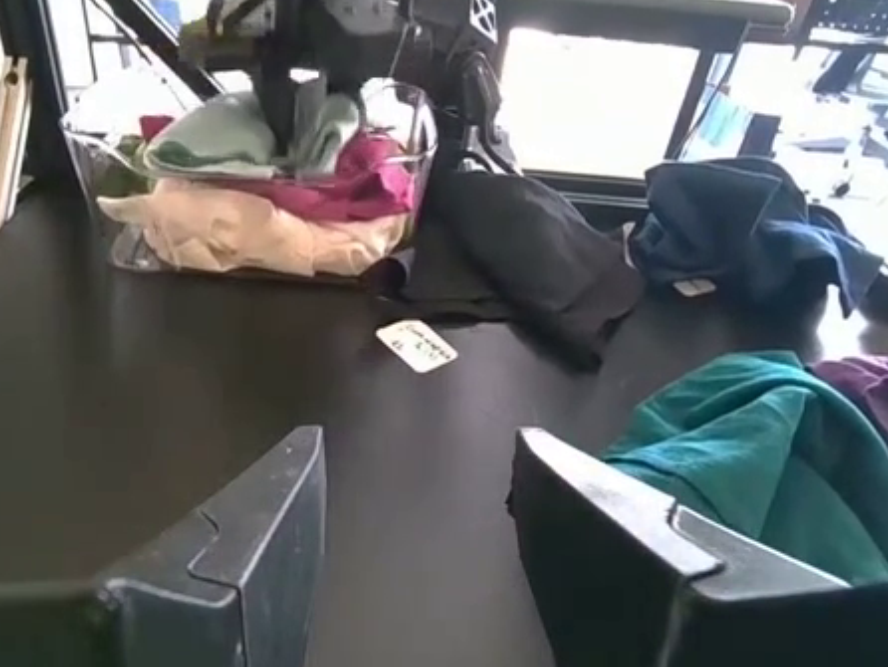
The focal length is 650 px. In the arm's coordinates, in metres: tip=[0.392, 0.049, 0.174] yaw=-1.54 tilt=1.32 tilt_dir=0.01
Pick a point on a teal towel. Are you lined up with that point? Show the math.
Teal towel: at (751, 441)
Where the gripper would land if lowered vertically: below the picture
Error right in the picture ≈ 0.174 m
Error up in the picture ≈ 0.134 m
Picture right, in the arm's axes = (cos(yaw), sin(yaw)) = (cos(-1.54), sin(-1.54)) = (0.031, -1.000)
Picture up, in the arm's axes = (-sin(yaw), cos(yaw)) = (1.000, 0.031)
Move = error right · picture right + error up · picture up = 0.174 · (0.031, -1.000) + 0.134 · (1.000, 0.031) = (0.139, -0.170) m
New position = tip + move = (0.392, 0.049) + (0.139, -0.170) = (0.531, -0.121) m
Distance to move = √(0.139² + (-0.170)²) = 0.220 m
Lined up (within 0.02 m)? 0.220 ≥ 0.02, so no
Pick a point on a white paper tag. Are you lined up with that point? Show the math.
White paper tag: at (411, 337)
Where the gripper would land if lowered vertically: below the picture
Error right in the picture ≈ 0.036 m
Error up in the picture ≈ 0.288 m
Picture right, in the arm's axes = (cos(yaw), sin(yaw)) = (cos(-1.54), sin(-1.54)) = (0.031, -1.000)
Picture up, in the arm's axes = (-sin(yaw), cos(yaw)) = (1.000, 0.031)
Move = error right · picture right + error up · picture up = 0.036 · (0.031, -1.000) + 0.288 · (1.000, 0.031) = (0.289, -0.027) m
New position = tip + move = (0.392, 0.049) + (0.289, -0.027) = (0.681, 0.022) m
Distance to move = √(0.289² + (-0.027)²) = 0.290 m
Lined up (within 0.02 m)? 0.290 ≥ 0.02, so no
